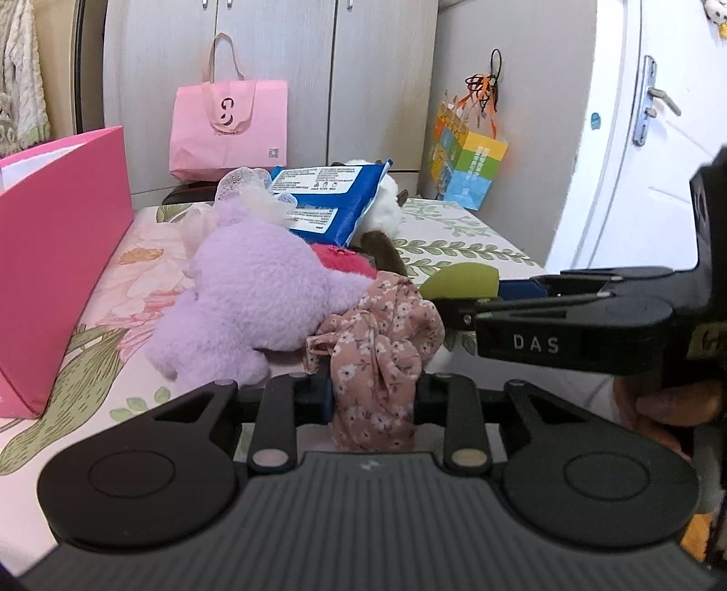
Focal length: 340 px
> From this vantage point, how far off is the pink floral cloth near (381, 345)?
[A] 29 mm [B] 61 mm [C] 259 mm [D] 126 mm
D
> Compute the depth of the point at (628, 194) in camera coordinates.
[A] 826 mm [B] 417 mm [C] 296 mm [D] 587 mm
D
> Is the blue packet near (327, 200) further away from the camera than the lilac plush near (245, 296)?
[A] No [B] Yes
B
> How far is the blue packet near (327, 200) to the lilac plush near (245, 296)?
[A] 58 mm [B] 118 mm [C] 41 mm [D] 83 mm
B
